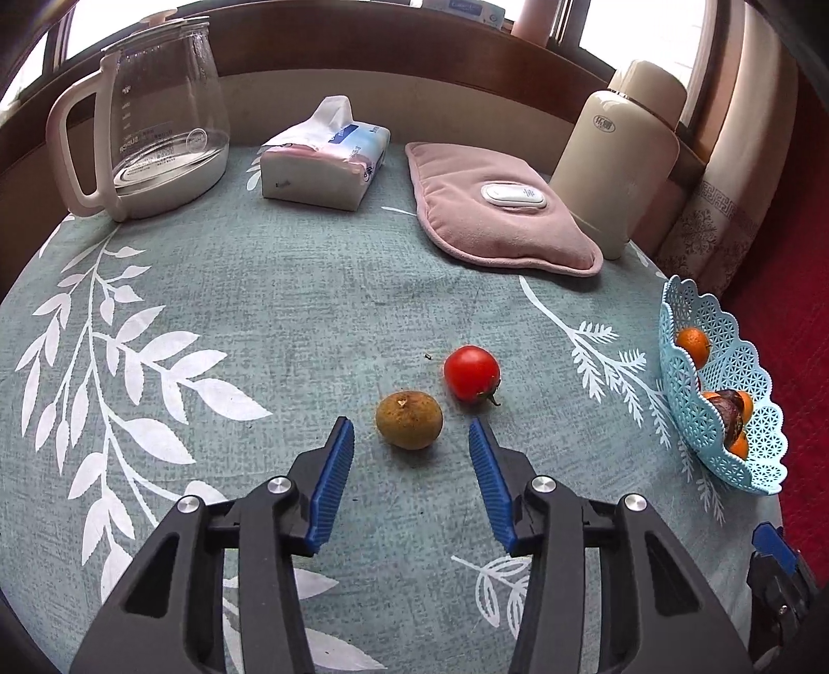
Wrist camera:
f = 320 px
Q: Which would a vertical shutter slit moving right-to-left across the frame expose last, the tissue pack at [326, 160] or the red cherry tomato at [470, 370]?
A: The tissue pack.
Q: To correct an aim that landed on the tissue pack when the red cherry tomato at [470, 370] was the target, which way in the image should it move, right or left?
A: Right.
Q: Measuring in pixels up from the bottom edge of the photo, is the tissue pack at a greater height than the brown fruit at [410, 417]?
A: Yes.
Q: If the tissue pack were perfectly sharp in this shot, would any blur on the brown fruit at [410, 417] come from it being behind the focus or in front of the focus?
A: In front of the focus.
